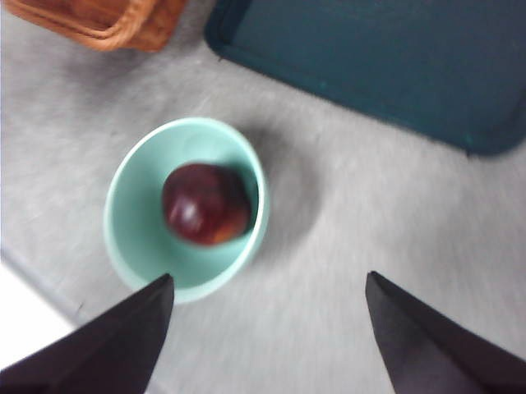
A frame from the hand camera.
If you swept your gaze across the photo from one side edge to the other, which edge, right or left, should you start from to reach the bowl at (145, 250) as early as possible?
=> left
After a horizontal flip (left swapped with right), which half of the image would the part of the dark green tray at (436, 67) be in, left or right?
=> left
